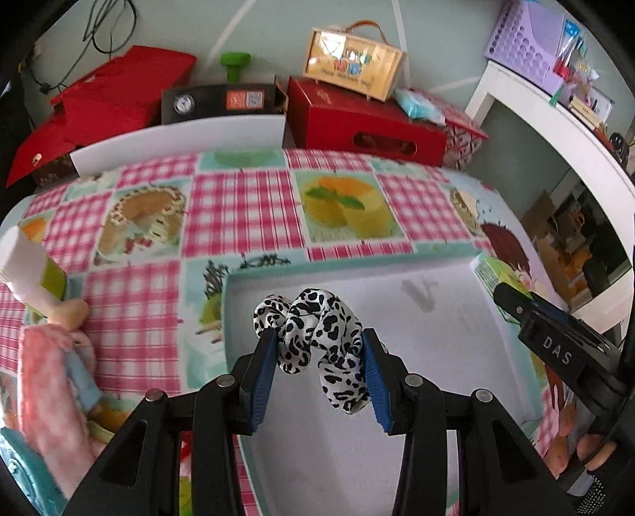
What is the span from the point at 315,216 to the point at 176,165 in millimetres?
205

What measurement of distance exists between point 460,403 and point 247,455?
12.8 centimetres

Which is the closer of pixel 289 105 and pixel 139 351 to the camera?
pixel 139 351

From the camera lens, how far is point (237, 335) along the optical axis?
177 mm

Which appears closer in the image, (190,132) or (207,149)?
(190,132)

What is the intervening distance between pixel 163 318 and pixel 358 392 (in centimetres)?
16.6

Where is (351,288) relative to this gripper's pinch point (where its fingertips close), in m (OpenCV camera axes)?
(0.032, -0.021, 0.089)

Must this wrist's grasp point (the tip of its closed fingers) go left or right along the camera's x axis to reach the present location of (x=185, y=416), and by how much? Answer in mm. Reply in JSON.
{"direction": "left", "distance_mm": 41}

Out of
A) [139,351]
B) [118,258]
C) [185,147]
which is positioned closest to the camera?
[139,351]

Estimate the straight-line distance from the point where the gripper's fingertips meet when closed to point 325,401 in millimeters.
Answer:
71

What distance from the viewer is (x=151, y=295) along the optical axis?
0.596 feet

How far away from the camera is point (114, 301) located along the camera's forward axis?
0.169m

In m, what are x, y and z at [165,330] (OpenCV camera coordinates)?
(-0.125, 0.048, 0.169)

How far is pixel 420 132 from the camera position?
0.420 m

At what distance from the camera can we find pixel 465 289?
24.7cm

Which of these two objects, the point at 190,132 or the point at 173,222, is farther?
the point at 190,132

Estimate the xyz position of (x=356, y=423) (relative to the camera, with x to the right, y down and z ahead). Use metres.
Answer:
(0.030, 0.115, 0.159)

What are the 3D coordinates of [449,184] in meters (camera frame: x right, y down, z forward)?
(0.237, -0.157, 0.366)

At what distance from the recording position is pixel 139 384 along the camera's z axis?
14.1 cm

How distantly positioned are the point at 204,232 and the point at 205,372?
0.445 ft

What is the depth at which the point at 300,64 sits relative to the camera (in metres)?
0.449

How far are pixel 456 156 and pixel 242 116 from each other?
1.879ft

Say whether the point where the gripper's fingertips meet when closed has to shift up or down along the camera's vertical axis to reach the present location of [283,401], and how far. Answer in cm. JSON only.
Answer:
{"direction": "down", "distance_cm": 6.0}

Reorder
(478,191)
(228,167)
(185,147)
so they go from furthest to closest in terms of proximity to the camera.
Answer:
(478,191) > (185,147) > (228,167)

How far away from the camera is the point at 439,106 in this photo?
1.544 ft

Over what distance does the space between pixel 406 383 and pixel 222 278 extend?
0.585 ft

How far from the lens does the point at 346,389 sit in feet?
0.332
